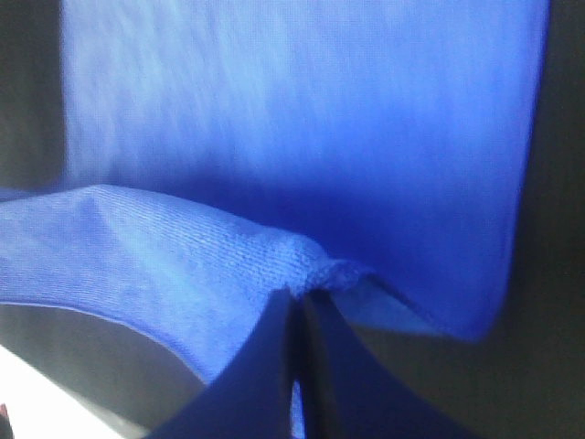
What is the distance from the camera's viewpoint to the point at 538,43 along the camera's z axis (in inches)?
6.69

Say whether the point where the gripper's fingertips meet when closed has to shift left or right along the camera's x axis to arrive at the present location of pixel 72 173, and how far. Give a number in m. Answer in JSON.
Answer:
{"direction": "left", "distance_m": 0.167}

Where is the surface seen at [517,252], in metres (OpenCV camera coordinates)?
(0.090, 0.020, 0.185)

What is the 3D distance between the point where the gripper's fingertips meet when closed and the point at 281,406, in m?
0.05

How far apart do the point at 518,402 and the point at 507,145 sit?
0.11m

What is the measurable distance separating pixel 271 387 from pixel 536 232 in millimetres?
147

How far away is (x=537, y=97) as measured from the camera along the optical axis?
0.17m

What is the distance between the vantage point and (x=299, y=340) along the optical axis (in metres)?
0.10

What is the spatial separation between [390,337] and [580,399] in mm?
78

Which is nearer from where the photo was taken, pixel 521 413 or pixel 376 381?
pixel 376 381

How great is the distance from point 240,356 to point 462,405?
0.529ft

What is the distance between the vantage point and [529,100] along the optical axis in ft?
0.57

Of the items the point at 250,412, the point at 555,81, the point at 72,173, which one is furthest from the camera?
the point at 72,173

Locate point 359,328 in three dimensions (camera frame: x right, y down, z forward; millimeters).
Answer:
(33, 62, 228)

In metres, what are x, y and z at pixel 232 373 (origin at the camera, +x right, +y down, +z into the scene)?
(-0.010, 0.029, 0.079)

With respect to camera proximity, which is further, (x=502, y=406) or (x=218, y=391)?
(x=502, y=406)

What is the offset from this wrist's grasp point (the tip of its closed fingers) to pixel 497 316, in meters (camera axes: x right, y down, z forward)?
(0.086, 0.016, 0.073)

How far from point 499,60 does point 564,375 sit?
0.12 m

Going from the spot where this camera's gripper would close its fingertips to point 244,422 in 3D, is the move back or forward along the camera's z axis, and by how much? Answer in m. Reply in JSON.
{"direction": "back", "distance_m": 0.057}

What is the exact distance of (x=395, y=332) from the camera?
0.716 ft

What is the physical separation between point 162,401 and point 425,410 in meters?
0.31

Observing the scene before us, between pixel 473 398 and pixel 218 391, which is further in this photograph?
pixel 473 398

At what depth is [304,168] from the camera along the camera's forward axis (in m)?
0.23

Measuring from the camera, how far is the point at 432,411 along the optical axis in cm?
6.6

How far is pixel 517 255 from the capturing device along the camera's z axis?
0.608 ft

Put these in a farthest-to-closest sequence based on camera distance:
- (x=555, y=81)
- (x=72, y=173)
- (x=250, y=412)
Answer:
(x=72, y=173) > (x=555, y=81) > (x=250, y=412)

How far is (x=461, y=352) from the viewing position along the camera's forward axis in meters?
0.20
